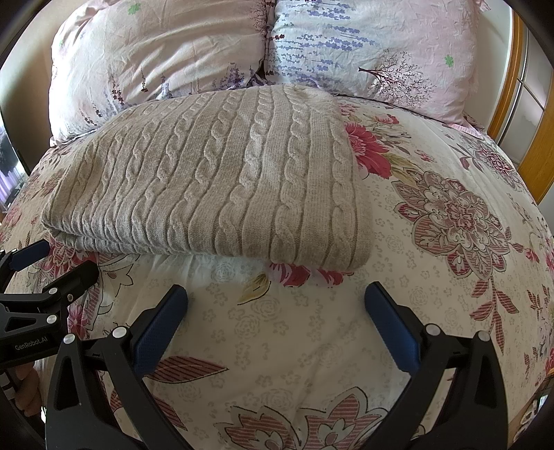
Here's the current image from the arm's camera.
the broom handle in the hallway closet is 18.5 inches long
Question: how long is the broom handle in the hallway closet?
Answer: 18.5 inches

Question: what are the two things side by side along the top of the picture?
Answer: two patterned pillows

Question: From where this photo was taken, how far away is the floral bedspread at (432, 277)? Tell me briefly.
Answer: The depth is 0.115 m.

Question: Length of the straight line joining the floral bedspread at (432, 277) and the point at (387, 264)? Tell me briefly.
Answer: They're about 0.038 m apart.

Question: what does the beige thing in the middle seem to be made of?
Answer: it looks like cable-knit fabric.

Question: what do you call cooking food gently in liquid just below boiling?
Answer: simmering

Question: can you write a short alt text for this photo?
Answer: a robot gripper reaches toward a beige knitted item on a floral bed.

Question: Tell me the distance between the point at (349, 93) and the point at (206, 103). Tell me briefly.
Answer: 0.260 m

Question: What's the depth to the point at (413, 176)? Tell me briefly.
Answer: 0.180 m or so.

